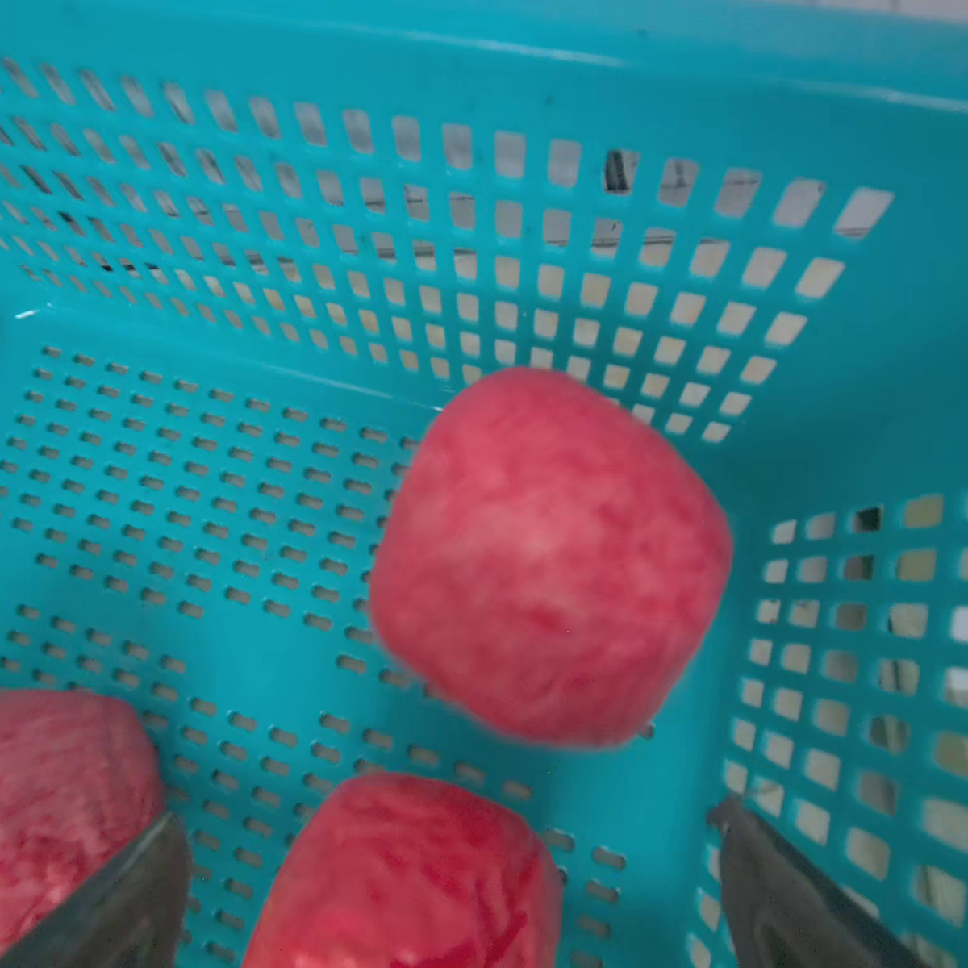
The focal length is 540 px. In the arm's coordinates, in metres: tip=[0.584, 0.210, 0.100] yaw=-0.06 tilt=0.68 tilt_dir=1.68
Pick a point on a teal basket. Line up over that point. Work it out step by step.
Teal basket: pixel (953, 293)
Going straight down, the gripper lands at: (496, 736)
Error right in the image: about 0.093 m
Error up in the image: about 0.090 m
Image right, in the arm's axes = (cos(yaw), sin(yaw)) = (cos(-0.06), sin(-0.06)) = (0.998, -0.060)
Image up, in the arm's axes = (-sin(yaw), cos(yaw)) = (0.060, 0.998)
Move = error right * image right + error up * image up = 0.093 * (0.998, -0.060) + 0.090 * (0.060, 0.998) = (0.098, 0.084) m
Goal = tip + move = (0.584, 0.210) + (0.098, 0.084) = (0.682, 0.294) m
Length of the move = sqrt(0.098^2 + 0.084^2) = 0.129 m
Lined up before the move (within 0.02 m)? 0.129 >= 0.02, so no
